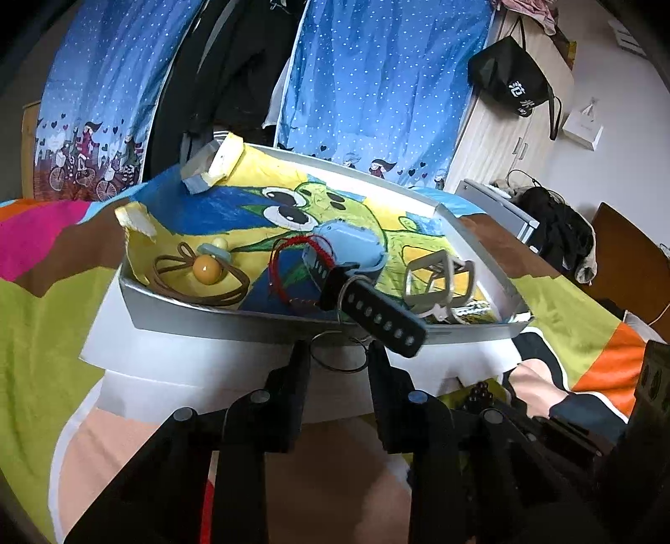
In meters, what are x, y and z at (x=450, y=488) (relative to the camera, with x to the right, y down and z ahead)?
(0.026, 0.048, 0.040)

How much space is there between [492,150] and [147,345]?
51.05 inches

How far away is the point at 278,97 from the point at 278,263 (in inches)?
33.64

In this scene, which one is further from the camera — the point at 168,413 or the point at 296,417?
the point at 168,413

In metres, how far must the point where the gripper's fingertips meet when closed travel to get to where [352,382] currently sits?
0.027

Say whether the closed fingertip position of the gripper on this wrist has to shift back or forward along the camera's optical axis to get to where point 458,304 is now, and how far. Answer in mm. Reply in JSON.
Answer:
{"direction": "forward", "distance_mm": 35}

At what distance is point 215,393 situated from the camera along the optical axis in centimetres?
10.7

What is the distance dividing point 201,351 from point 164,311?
30 mm

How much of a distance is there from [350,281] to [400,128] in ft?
2.742

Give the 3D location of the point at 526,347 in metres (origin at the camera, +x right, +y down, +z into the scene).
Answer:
(0.245, 0.084, 0.258)

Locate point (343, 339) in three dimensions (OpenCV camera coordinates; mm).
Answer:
(4, 33, 145)

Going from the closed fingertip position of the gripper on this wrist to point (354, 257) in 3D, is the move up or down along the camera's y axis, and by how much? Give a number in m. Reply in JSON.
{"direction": "up", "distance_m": 0.050}

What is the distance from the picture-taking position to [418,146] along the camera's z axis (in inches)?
30.09

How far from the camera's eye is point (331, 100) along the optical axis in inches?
26.13

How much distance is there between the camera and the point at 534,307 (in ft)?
1.004

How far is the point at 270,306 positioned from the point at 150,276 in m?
0.075

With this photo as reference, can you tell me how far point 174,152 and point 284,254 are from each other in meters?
0.777

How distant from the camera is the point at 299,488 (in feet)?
0.331

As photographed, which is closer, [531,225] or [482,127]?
[531,225]

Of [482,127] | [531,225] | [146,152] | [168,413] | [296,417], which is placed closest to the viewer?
[296,417]

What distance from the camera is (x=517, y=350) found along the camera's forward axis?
252 millimetres

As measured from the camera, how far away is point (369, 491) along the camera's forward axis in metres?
0.112

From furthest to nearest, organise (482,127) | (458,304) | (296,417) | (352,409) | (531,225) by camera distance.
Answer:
(482,127) → (531,225) → (458,304) → (352,409) → (296,417)

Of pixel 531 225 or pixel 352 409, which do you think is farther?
pixel 531 225

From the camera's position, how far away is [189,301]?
9.9cm

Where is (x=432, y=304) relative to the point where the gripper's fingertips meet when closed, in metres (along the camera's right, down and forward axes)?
(0.067, -0.019, 0.038)

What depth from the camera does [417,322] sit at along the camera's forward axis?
0.329 feet
